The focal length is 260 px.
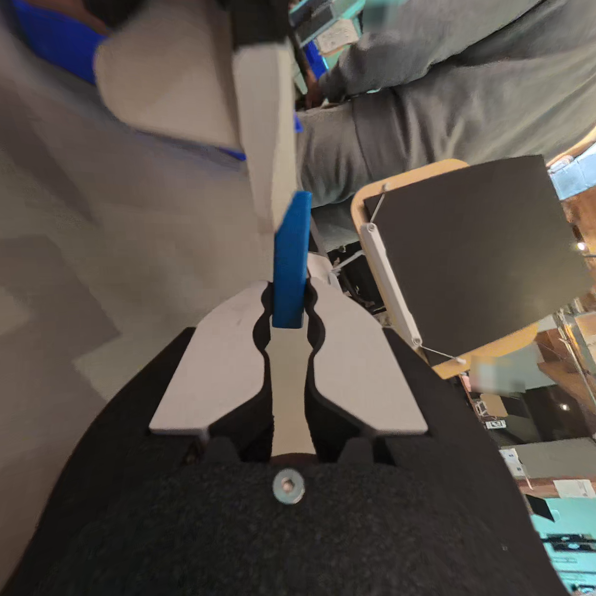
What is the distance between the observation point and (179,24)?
7.3 cm

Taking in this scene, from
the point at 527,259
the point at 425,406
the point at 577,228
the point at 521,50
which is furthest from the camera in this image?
the point at 577,228

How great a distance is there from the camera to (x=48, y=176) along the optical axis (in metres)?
0.158

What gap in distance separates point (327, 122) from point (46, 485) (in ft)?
2.944

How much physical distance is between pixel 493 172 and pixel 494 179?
0.49 inches

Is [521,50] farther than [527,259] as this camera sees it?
Yes

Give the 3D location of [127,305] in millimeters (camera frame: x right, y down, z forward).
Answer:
(-112, 5, 171)

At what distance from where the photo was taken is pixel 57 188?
6.29 inches

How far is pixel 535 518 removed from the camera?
4.465 metres

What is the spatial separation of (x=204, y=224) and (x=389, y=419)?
0.868 feet

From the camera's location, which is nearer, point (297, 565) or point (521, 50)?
point (297, 565)

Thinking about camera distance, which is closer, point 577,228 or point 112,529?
point 112,529

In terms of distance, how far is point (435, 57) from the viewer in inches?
23.76

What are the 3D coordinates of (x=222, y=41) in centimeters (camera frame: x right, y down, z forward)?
(-2.1, -7.2, 7.5)

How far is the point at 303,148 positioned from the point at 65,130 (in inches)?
27.89

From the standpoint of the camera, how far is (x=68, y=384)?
129 millimetres

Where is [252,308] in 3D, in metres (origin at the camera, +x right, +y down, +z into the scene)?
(-0.018, 0.004, 0.103)

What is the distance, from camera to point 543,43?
58.4 cm

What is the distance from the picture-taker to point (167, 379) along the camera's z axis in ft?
0.239

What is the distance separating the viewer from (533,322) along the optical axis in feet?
1.469

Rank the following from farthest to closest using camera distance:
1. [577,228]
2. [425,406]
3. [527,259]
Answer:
[577,228], [527,259], [425,406]

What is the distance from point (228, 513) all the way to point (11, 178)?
0.659 feet
